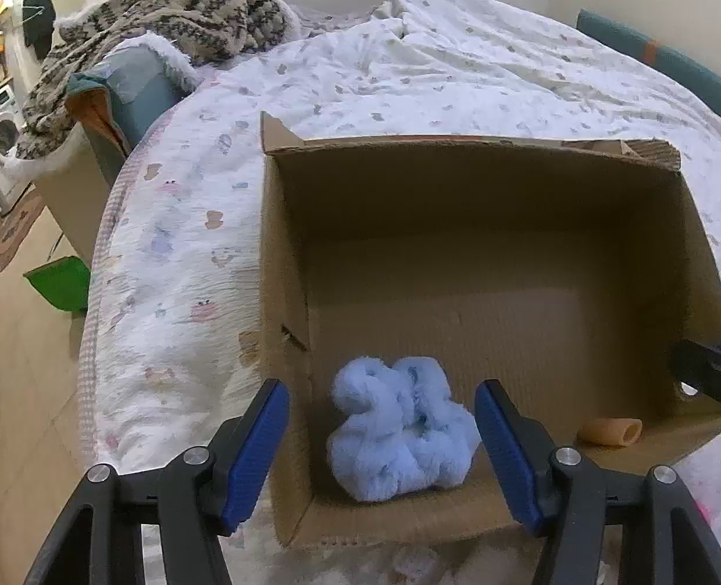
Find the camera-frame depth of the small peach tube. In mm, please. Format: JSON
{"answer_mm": 184}
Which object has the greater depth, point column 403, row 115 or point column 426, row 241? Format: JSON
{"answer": "point column 403, row 115"}
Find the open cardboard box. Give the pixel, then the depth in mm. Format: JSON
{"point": [479, 173], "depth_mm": 191}
